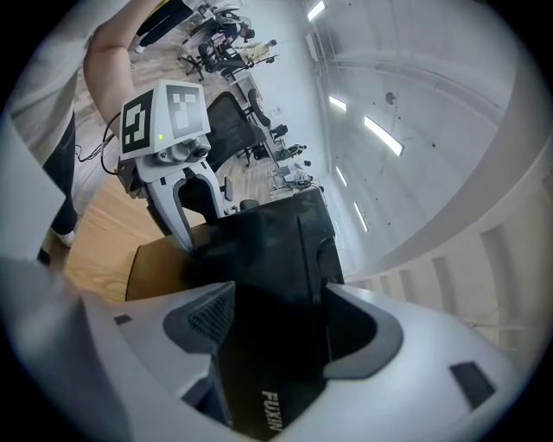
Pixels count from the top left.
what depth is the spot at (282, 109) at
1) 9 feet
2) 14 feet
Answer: 2) 14 feet
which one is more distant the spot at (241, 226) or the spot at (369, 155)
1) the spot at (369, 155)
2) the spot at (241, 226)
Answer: 1) the spot at (369, 155)
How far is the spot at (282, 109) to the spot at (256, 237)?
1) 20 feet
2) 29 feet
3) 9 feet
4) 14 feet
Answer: 1) 20 feet
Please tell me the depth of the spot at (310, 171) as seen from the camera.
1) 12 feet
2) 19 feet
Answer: 2) 19 feet
